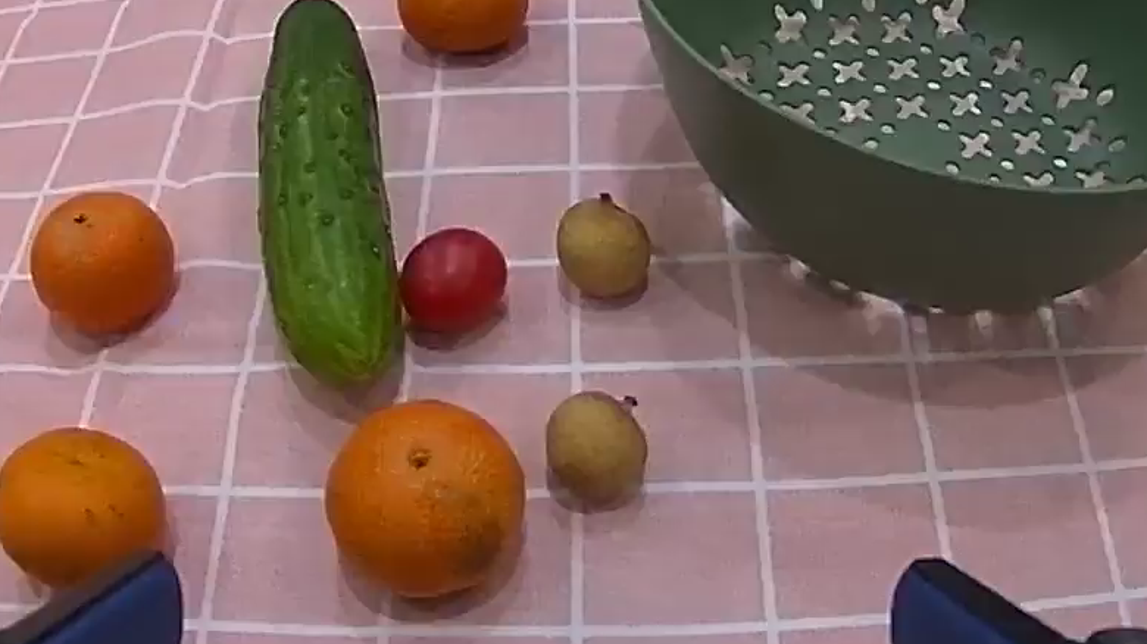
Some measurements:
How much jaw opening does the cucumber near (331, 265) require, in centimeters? about 3.6 centimeters
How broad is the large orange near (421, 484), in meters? about 0.045 meters
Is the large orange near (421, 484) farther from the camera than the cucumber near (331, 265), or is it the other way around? the cucumber
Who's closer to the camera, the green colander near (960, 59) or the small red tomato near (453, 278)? the small red tomato
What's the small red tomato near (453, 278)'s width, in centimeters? about 2.9 centimeters
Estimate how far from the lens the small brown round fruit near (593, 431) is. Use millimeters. about 270 millimeters
